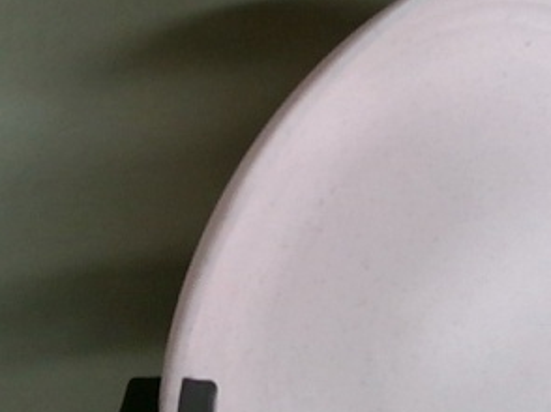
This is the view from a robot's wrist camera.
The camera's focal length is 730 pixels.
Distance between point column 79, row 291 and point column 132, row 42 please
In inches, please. 2.9
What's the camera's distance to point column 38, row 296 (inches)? 8.1
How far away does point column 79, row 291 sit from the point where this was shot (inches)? 8.2
